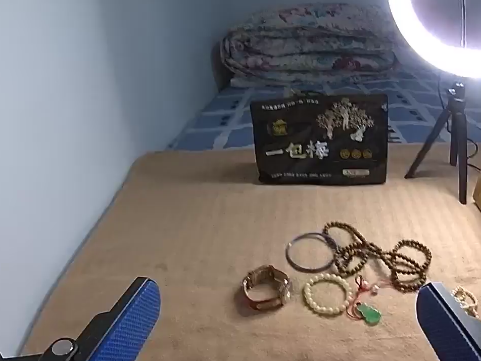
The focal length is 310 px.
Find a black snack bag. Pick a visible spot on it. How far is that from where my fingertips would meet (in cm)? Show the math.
Where the fingertips would meet: at (284, 275), depth ~ 13.1 cm
Black snack bag: at (310, 140), depth ~ 53.9 cm
Forward = object depth - fingertip depth = 53.9 - 13.1 = 40.8 cm
Right of the fingertips ~ 4.5 cm
Down from the fingertips ~ -12.8 cm
Total distance = sqrt(forward**2 + right**2 + down**2) = sqrt(40.8**2 + 4.5**2 + (-12.8)**2) = 43.0 cm
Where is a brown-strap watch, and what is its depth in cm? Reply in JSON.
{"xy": [262, 275], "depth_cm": 38.1}
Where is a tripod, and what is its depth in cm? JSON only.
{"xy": [453, 113], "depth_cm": 46.7}
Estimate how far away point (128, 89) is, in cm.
60.7
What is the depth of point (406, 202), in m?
0.493
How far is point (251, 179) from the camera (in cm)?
58.4
